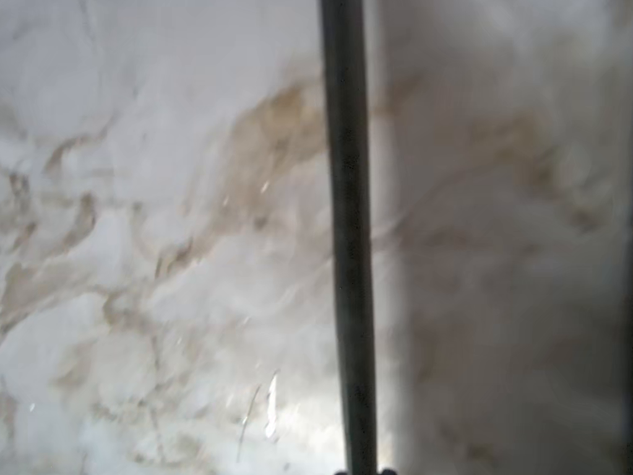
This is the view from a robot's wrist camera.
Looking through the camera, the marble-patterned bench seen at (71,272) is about 16.1 cm away.
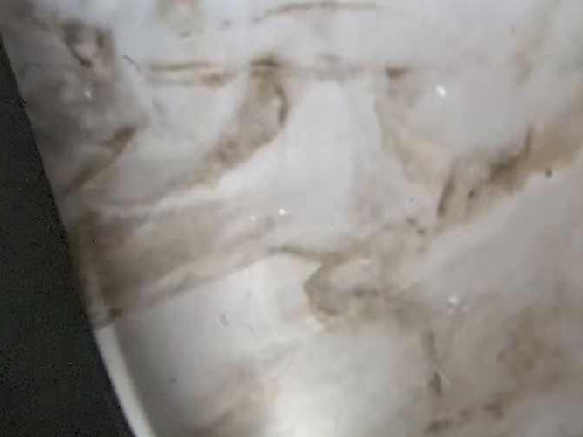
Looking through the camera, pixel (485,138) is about 9.3 cm away.
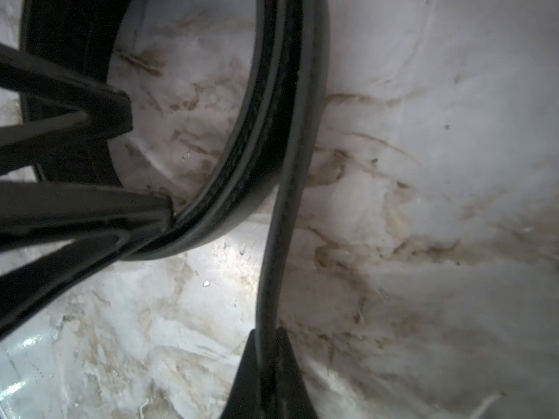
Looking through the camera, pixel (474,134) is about 7.5 cm away.
